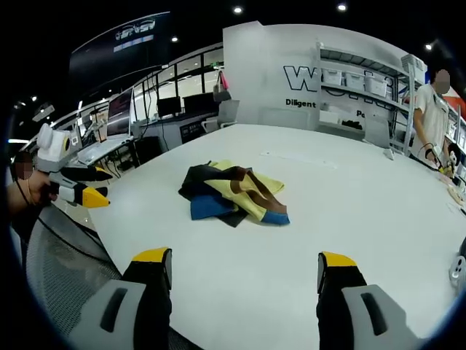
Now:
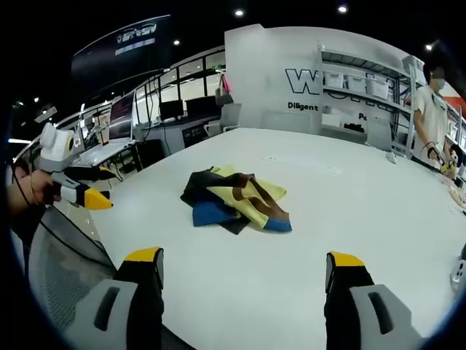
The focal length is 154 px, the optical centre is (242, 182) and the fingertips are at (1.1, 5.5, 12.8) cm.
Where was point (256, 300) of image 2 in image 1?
[254, 293]
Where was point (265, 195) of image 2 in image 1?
[262, 188]
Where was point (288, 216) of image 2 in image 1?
[285, 209]
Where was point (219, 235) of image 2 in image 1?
[217, 229]
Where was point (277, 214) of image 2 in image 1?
[274, 207]
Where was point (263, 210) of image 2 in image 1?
[261, 203]
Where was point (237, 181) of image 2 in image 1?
[235, 174]
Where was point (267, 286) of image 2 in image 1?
[265, 279]
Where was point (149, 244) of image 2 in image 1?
[152, 242]
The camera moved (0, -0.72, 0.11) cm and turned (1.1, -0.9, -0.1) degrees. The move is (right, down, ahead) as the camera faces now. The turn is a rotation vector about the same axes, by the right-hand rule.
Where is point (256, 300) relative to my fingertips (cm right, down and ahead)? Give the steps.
In image 1: (254, 293)
Lens distortion: too large to triangulate
Depth ≈ 16.3 cm
Right of the camera ≈ 2.0 cm
Down from the camera ≈ 15.8 cm
From the fingertips = (right, down, depth) − fingertips = (2.0, 15.8, 16.3) − (1.1, 5.5, 12.8) = (0.9, 10.3, 3.5) cm
Between the fingers? no
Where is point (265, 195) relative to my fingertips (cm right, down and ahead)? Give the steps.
In image 1: (262, 188)
Lens distortion: small
Corrected for the turn = (262, 188) rotated by (-1.1, 0.9, 0.1) degrees = (264, 191)
Parallax in y = 191 − 195 = -4 px, too small to triangulate
Depth ≈ 33.2 cm
Right of the camera ≈ 5.1 cm
Down from the camera ≈ 2.7 cm
From the fingertips = (right, down, depth) − fingertips = (5.1, 2.7, 33.2) − (1.1, 5.5, 12.8) = (4.0, -2.8, 20.4) cm
Between the fingers? no
